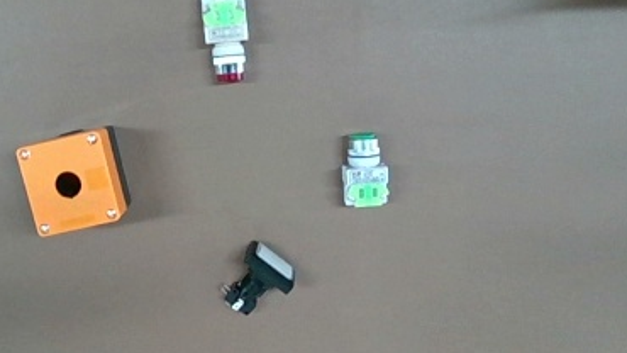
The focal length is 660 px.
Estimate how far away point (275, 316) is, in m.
0.624
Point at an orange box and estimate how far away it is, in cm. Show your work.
Position in the image: (73, 177)
Edge pixels: (27, 193), (121, 171)
Apparent size = sqrt((121 - 27)**2 + (193 - 171)**2) = 97 px
Real size ~ 8.0 cm
Distance from the camera = focal length * real size / apparent size = 660 * 8.0 / 97 = 54.4 cm
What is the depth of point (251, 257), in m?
0.587
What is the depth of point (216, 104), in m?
0.595
